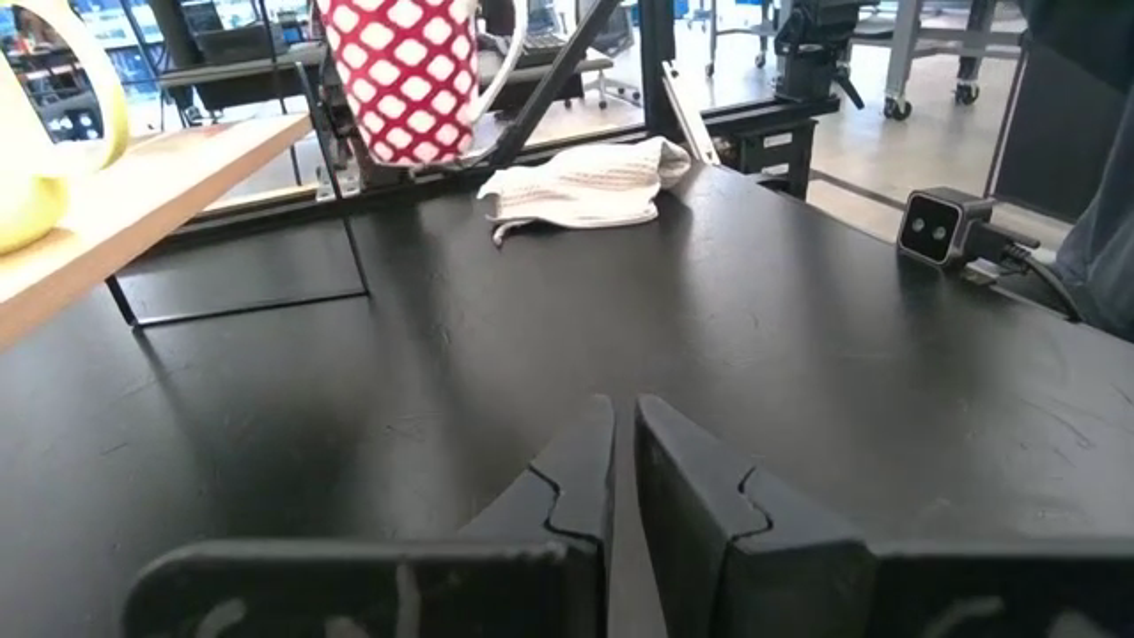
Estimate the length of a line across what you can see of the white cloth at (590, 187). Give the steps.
Real size ≈ 19.7 cm
Edge pixels: (494, 203), (685, 172)
Size in the image = √((685 - 494)² + (203 - 172)²) = 193 px
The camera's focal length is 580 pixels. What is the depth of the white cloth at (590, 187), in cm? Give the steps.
Distance = focal length · real size / size in the image = 580 · 19.7 / 193 = 59.2 cm
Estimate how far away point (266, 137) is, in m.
0.365
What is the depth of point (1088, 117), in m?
1.871
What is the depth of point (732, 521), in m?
0.061
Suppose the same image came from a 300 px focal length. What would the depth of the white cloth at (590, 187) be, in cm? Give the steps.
Distance = focal length · real size / size in the image = 300 · 19.7 / 193 = 30.6 cm
